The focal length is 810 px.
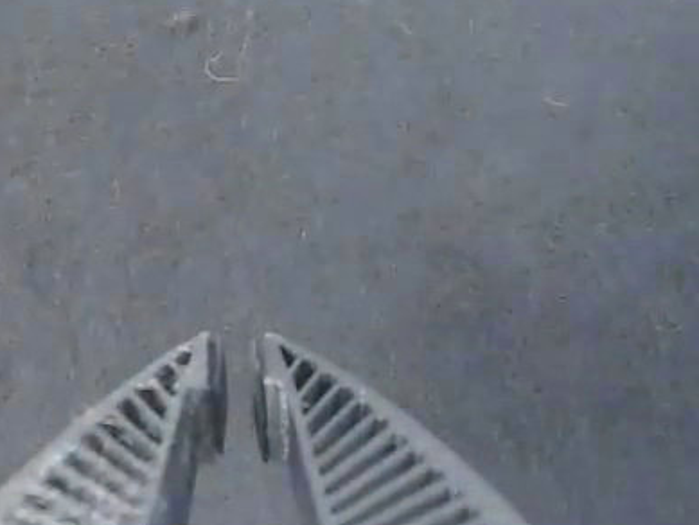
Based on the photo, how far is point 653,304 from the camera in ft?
0.67

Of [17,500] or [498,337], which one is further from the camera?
[498,337]

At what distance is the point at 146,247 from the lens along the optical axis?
0.701ft

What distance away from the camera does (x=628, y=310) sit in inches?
7.99

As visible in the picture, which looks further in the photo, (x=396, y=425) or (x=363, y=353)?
(x=363, y=353)

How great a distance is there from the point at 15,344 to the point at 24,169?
0.05 meters

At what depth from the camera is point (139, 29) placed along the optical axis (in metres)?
0.24

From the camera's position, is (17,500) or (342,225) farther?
(342,225)

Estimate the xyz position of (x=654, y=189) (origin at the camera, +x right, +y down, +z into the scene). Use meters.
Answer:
(0.078, -0.019, 0.215)

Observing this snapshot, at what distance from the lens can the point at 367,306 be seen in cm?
20.5

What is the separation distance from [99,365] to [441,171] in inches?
4.02

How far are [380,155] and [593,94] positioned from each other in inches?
2.38

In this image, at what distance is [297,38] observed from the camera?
0.24 metres

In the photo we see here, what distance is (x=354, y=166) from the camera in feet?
0.72

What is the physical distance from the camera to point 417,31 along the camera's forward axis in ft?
0.78

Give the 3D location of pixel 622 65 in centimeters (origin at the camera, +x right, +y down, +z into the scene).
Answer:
(7.5, -5.4, 23.0)

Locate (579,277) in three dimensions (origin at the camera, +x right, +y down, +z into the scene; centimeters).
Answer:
(5.7, 0.4, 20.7)

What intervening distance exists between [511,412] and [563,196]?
5.9cm

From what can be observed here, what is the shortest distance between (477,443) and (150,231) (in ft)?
0.33

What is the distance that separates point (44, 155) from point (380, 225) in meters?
0.10

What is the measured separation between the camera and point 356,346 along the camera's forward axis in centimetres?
20.2
